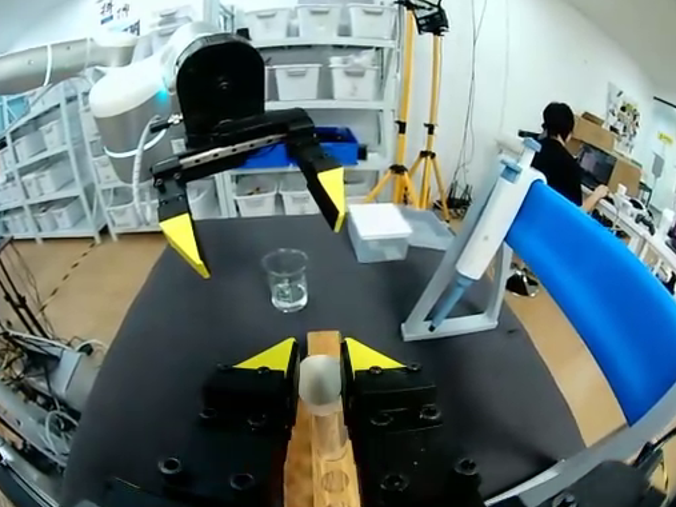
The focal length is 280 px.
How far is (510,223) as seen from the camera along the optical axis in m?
0.224

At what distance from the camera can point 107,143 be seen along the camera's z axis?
249 mm

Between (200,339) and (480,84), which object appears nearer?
(200,339)

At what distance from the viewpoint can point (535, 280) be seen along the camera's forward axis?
1639 millimetres

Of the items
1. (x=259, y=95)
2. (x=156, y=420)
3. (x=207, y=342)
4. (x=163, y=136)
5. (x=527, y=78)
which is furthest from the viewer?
(x=527, y=78)

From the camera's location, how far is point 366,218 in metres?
0.564

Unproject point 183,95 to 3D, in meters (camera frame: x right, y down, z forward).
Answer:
(-0.108, -0.111, 0.153)

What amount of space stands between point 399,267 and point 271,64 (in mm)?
1895

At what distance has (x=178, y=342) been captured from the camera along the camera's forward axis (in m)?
0.368

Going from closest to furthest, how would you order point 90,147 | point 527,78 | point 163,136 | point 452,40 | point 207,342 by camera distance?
point 163,136 → point 207,342 → point 90,147 → point 452,40 → point 527,78

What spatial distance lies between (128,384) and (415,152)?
246.5cm

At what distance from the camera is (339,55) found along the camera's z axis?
167.7 centimetres

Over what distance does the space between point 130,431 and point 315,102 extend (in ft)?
5.795

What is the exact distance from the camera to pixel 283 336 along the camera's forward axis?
1.306ft

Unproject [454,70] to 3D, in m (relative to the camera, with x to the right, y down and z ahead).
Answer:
(1.013, -1.530, 1.870)

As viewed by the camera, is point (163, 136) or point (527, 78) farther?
point (527, 78)

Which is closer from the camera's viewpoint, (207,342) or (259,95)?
(259,95)

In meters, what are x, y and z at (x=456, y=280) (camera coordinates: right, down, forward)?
(0.122, 0.029, 0.270)

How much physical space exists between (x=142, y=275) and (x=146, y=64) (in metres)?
1.801

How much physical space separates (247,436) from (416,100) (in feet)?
8.038

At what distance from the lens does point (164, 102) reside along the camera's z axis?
0.865ft

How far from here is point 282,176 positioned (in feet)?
6.883

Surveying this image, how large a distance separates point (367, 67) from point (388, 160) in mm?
699
